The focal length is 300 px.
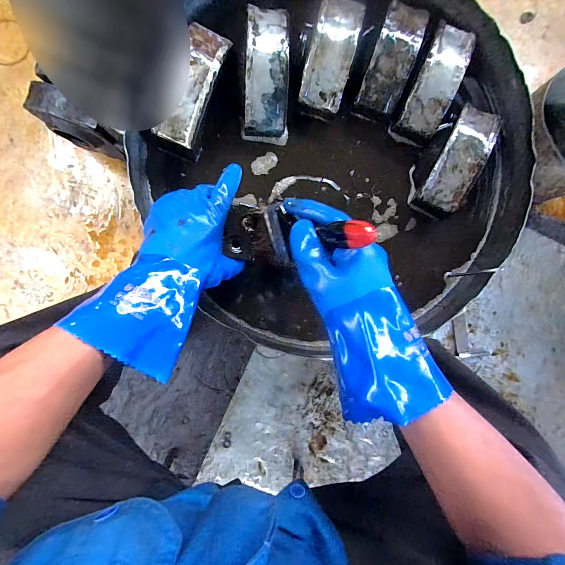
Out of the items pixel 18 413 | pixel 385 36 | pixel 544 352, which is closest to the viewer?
pixel 18 413

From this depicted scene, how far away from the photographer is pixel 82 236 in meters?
0.808

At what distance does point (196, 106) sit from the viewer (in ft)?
1.324

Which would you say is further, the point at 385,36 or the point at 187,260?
the point at 385,36

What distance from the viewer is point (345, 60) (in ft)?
1.378

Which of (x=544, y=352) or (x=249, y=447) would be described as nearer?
(x=249, y=447)

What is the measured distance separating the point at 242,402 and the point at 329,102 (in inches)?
27.84

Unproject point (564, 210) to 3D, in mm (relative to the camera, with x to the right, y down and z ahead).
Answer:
(836, -213, 889)

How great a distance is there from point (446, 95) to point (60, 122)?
0.746 metres

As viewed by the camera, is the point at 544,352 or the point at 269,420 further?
the point at 544,352

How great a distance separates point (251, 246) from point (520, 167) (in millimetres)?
417

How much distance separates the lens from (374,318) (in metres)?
0.273

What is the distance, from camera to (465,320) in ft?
2.793

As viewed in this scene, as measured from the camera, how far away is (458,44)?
16.75 inches

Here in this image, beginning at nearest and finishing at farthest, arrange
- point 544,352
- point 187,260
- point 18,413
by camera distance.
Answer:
point 18,413
point 187,260
point 544,352

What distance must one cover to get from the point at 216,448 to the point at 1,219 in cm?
82.1

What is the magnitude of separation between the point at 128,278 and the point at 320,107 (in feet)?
1.176

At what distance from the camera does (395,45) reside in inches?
16.50

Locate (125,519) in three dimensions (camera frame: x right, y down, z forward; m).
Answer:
(-0.118, 0.177, 0.224)

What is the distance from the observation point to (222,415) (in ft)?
2.618

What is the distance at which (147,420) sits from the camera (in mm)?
785

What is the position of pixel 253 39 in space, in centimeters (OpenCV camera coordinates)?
(-3.9, -32.9, 40.7)

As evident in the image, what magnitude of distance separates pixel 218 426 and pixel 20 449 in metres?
0.604
